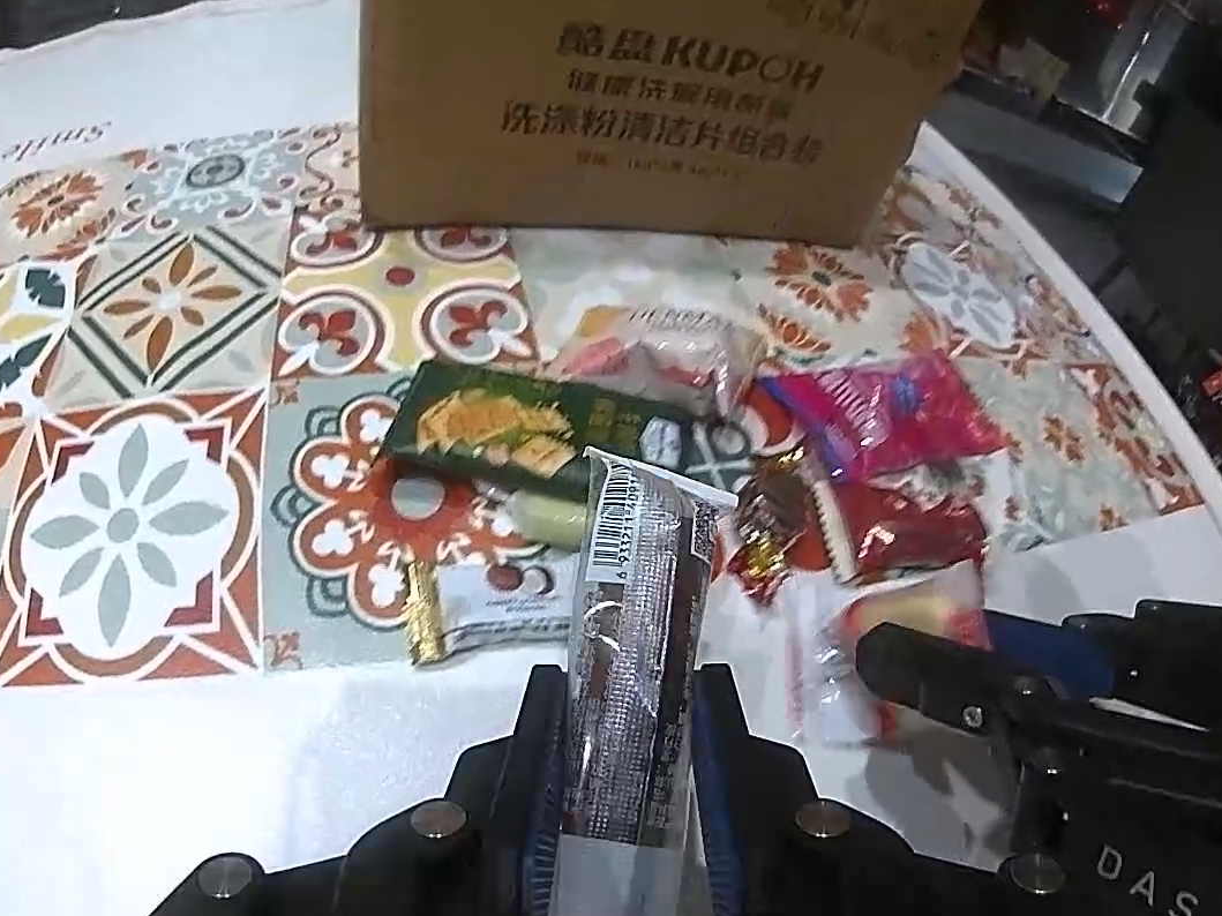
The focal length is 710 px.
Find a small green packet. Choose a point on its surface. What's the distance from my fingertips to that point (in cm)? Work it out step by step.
Where the fingertips would meet: pixel (627, 691), depth ≈ 13.1 cm
Small green packet: pixel (466, 422), depth ≈ 19.0 cm
Ahead = object depth - fingertip depth = 19.0 - 13.1 = 5.9 cm
Right of the fingertips ≈ -4.4 cm
Down from the fingertips ≈ -5.8 cm
Distance = √(ahead² + right² + down²) = √(5.9² + (-4.4)² + (-5.8)²) = 9.4 cm
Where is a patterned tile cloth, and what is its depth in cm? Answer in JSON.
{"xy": [62, 427], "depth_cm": 17.8}
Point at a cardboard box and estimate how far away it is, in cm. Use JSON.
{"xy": [594, 42], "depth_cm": 20.7}
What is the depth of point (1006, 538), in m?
0.24
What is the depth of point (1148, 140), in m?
2.37
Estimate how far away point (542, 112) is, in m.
0.23
